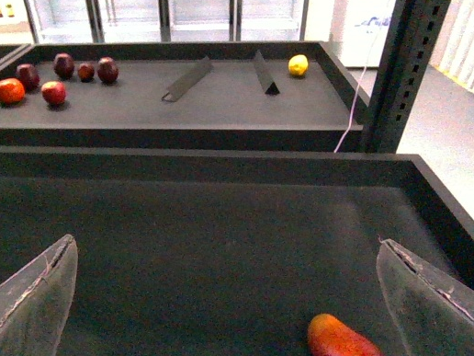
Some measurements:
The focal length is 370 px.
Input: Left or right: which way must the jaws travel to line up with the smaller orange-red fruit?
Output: right
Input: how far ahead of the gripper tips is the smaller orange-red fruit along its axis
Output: 203 mm
